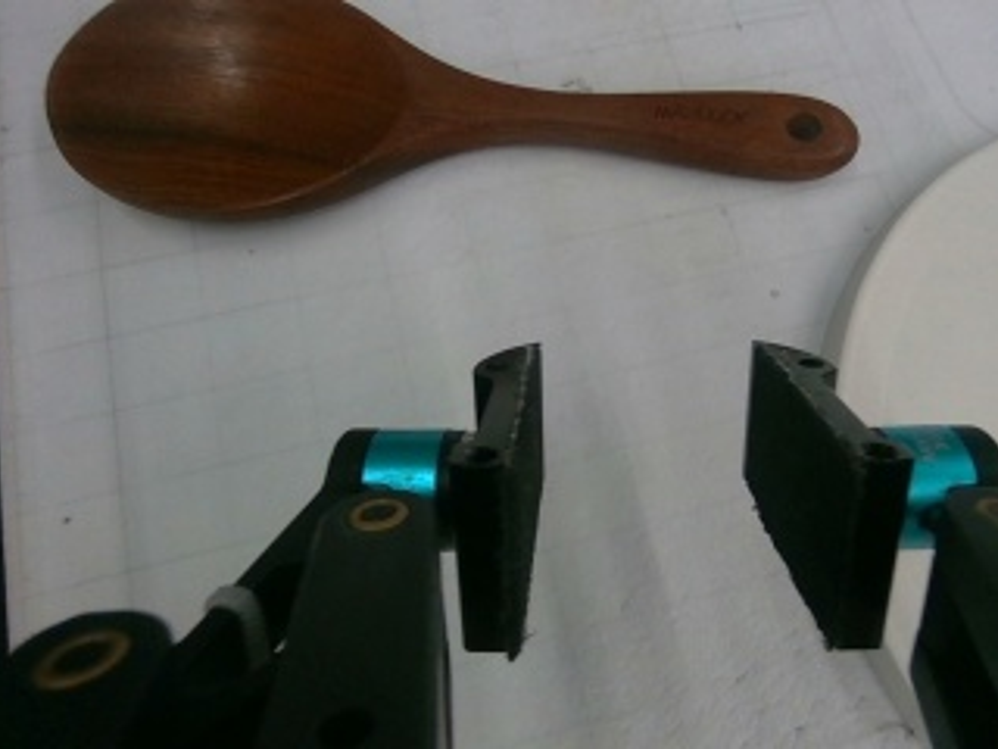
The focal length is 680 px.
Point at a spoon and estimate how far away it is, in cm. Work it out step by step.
Pixel: (388, 107)
Edges: (48, 110), (840, 110)
Size in pixels = 840 - 48 = 792 px
True size ≈ 20.4 cm
Distance = focal length * true size / size in pixels = 680 * 20.4 / 792 = 17.5 cm
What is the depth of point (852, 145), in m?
0.184
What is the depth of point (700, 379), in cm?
17.2
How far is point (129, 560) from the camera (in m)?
0.154
